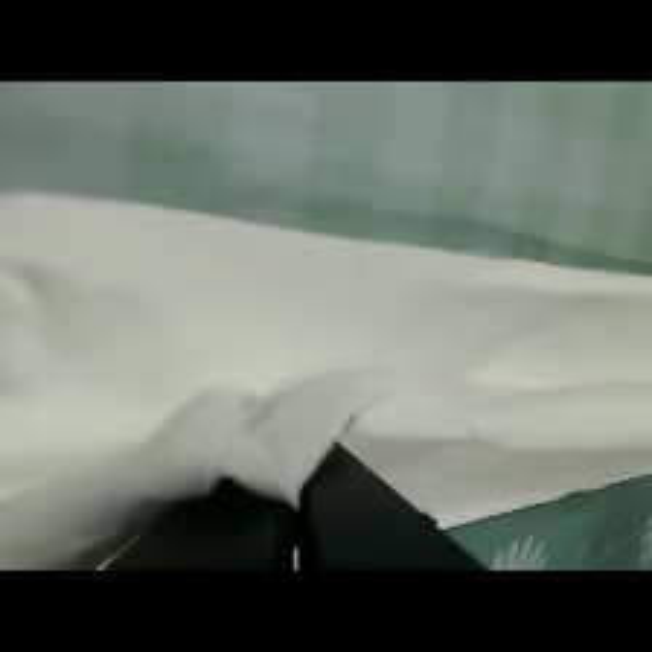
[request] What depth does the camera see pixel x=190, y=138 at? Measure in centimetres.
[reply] Roughly 23.9 cm.
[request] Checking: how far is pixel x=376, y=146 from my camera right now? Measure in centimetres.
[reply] Maybe 29.8 cm.
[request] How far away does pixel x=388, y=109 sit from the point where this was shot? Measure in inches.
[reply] Roughly 11.7 in.
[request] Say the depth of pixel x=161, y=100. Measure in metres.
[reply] It's about 0.228 m away.
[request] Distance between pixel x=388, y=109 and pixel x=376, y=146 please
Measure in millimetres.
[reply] About 17 mm.
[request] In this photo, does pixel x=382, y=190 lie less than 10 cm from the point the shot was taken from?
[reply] No.
